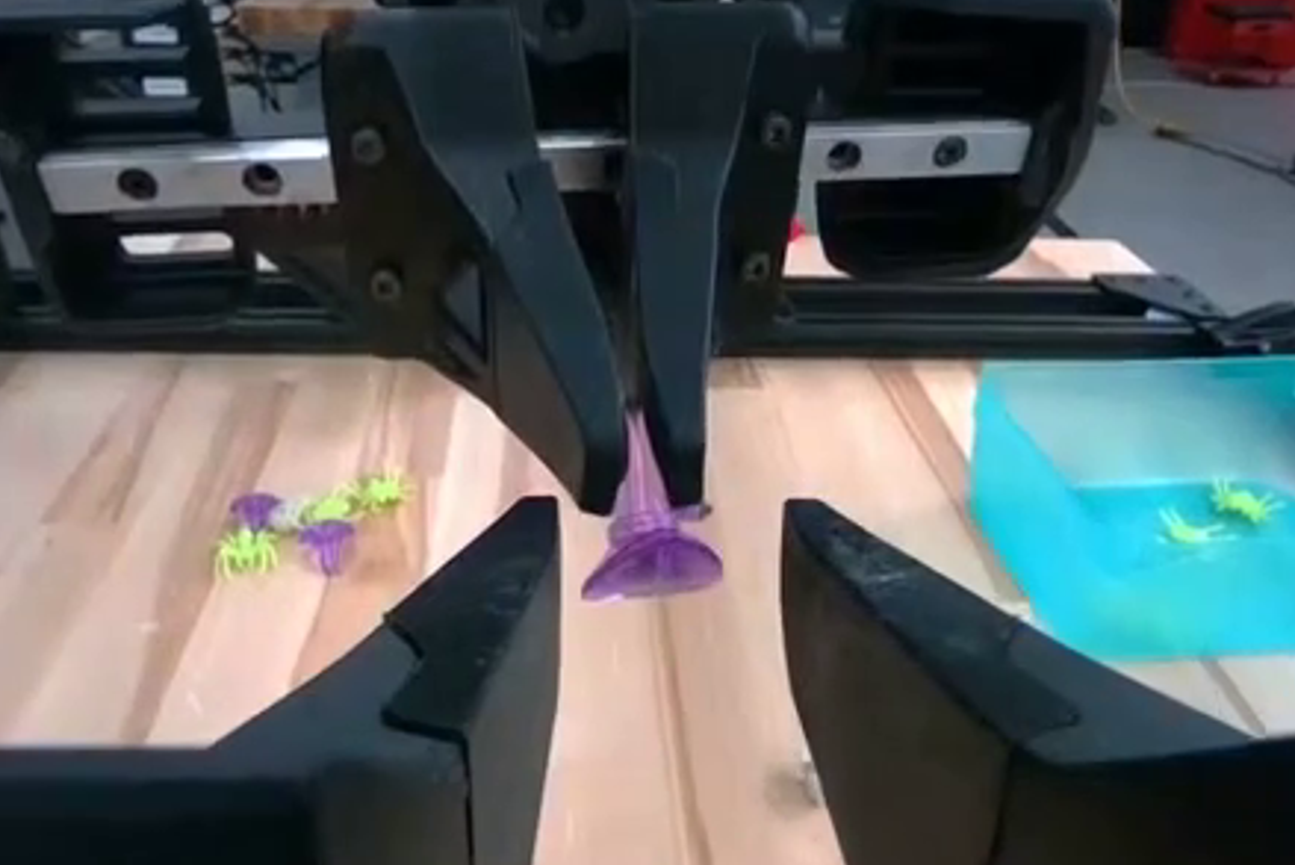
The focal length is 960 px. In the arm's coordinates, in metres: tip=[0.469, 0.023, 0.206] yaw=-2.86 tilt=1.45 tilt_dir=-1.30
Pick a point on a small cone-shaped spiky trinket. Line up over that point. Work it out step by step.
Small cone-shaped spiky trinket: pixel (650, 553)
Spot straight below the gripper: (693, 552)
Gap right in the picture ≈ -0.006 m
Gap up in the picture ≈ -0.006 m
Picture right, in the arm's axes = (cos(yaw), sin(yaw)) = (cos(-2.86), sin(-2.86)) = (-0.961, -0.278)
Picture up, in the arm's axes = (-sin(yaw), cos(yaw)) = (0.278, -0.961)
Move = gap right × picture right + gap up × picture up = -0.006 × (-0.961, -0.278) + (-0.006) × (0.278, -0.961) = (0.004, 0.007) m
New position = tip + move = (0.469, 0.023) + (0.004, 0.007) = (0.473, 0.030) m
Length of the move = √(0.004² + 0.007²) = 0.008 m
Already lined up (within 0.02 m)? 0.008 < 0.02, so yes
